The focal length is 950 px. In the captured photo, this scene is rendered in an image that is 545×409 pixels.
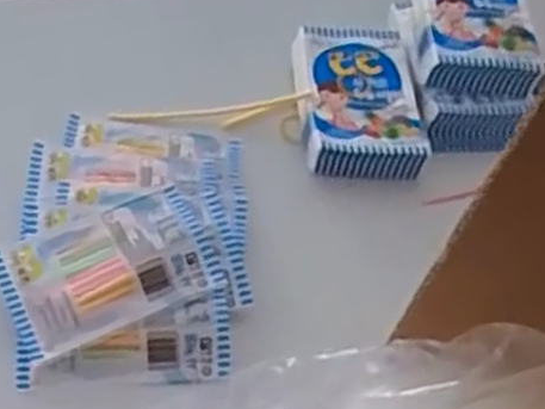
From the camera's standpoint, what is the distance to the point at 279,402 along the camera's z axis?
459mm

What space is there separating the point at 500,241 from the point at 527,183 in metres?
0.033

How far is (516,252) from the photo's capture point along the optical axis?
0.383 m

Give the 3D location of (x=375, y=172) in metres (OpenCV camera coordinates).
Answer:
(0.060, -0.019, 0.578)

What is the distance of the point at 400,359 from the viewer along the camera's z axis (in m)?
0.425

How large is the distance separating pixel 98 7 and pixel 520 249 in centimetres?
39.2

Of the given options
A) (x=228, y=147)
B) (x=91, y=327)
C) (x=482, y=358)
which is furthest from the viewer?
(x=228, y=147)

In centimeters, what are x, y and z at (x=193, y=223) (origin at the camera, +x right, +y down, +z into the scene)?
(-4.1, 1.0, 49.6)

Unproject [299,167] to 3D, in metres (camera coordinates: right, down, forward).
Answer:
(0.016, -0.022, 0.578)

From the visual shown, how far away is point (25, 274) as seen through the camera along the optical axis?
46.5 centimetres

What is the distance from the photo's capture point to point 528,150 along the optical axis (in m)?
0.347

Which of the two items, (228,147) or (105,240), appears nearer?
(105,240)

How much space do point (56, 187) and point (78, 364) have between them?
0.346 feet

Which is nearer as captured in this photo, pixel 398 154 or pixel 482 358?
pixel 482 358

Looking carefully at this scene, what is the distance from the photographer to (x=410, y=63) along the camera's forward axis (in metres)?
0.629

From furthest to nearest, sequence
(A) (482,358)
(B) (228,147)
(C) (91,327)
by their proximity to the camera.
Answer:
(B) (228,147) > (C) (91,327) > (A) (482,358)

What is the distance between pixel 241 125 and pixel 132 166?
3.44 inches

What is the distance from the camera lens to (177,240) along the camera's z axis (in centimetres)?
48.1

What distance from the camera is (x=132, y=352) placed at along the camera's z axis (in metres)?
0.465

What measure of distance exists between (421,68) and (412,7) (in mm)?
59

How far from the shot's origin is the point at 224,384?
469 mm

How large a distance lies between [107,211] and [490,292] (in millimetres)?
200

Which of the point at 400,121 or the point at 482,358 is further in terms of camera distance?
the point at 400,121
